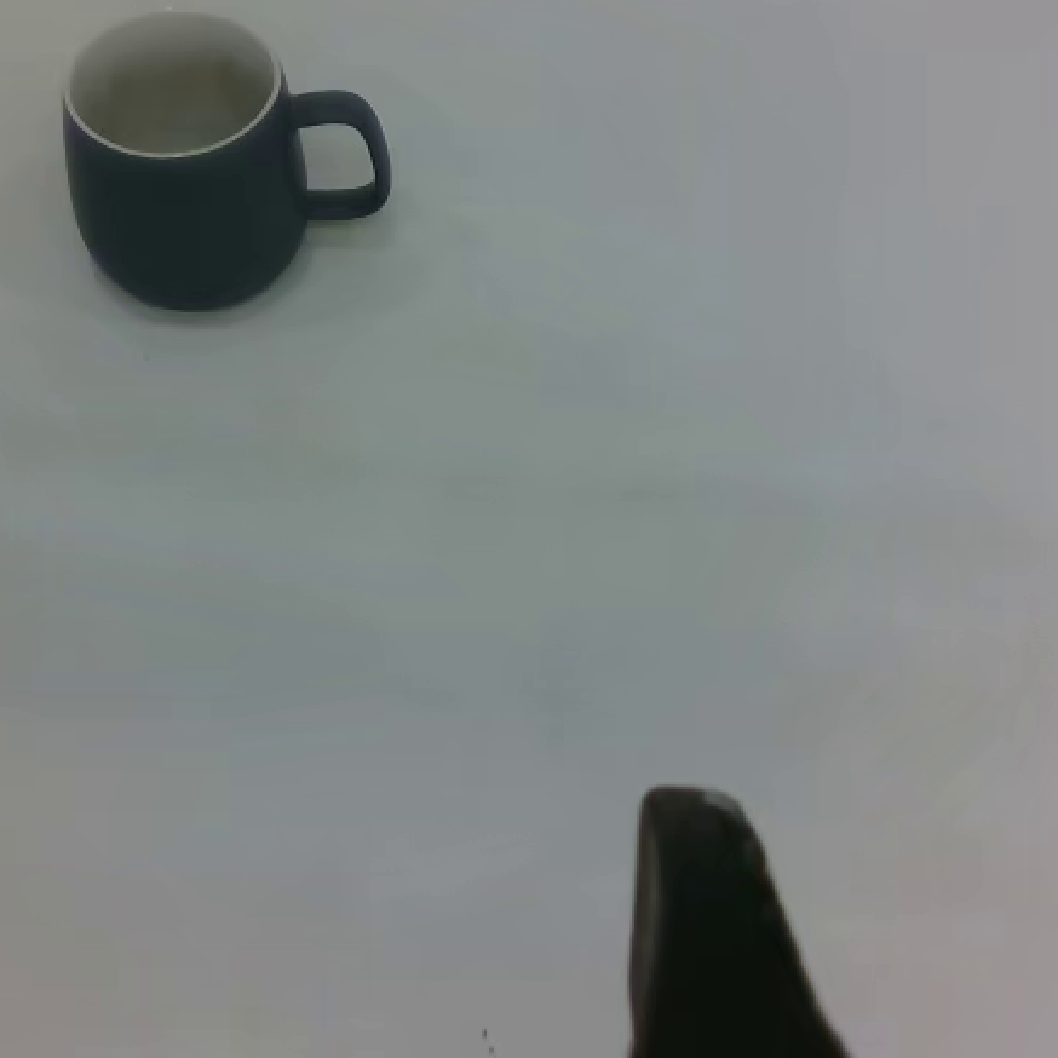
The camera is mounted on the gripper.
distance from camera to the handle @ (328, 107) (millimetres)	582
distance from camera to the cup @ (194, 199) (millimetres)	542
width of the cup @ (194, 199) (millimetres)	101
